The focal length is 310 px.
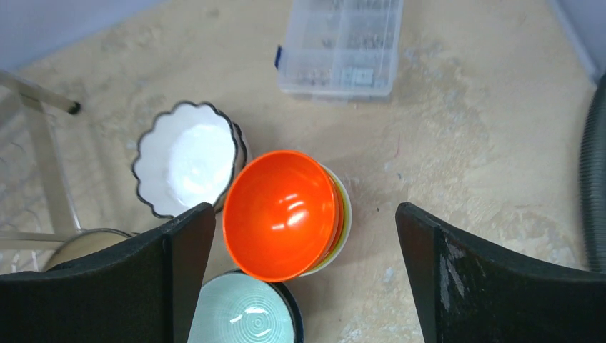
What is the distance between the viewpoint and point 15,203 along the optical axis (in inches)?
20.13

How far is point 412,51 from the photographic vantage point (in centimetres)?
37.2

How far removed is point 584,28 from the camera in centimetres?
32.7

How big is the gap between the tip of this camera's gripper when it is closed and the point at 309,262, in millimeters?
116

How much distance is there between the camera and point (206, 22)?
0.477 m

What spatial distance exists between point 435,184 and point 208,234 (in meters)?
0.265

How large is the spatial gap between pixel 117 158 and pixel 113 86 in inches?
5.11

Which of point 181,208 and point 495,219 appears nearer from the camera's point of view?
point 495,219

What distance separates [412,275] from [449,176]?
232mm

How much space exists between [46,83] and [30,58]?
85 millimetres

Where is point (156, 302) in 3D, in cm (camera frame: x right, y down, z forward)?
(-4.6, 3.8, 9.3)

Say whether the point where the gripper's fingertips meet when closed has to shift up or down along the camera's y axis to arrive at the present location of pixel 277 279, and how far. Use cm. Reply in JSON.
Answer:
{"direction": "down", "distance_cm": 6.8}

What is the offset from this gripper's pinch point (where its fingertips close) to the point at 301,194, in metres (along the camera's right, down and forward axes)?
(-0.006, 0.002, 0.145)

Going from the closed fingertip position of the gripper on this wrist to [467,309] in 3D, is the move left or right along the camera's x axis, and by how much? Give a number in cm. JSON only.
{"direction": "right", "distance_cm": 4.5}

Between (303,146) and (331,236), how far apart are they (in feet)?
0.533

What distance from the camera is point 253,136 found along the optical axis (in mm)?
409

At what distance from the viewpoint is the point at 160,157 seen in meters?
0.391

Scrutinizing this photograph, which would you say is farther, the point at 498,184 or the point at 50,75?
the point at 50,75

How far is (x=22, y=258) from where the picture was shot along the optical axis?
481 millimetres

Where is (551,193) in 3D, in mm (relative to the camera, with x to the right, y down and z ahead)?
(237, 16, 300)

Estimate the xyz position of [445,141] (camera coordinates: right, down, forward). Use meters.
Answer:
(0.150, -0.039, 0.339)

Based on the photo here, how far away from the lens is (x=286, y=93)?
40.9 centimetres

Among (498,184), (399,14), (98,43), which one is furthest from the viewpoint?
(98,43)

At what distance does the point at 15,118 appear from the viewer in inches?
21.93

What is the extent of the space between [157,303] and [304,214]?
20.0cm

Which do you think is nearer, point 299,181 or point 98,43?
point 299,181

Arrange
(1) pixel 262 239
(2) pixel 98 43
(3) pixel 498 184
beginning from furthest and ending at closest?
(2) pixel 98 43 > (3) pixel 498 184 > (1) pixel 262 239
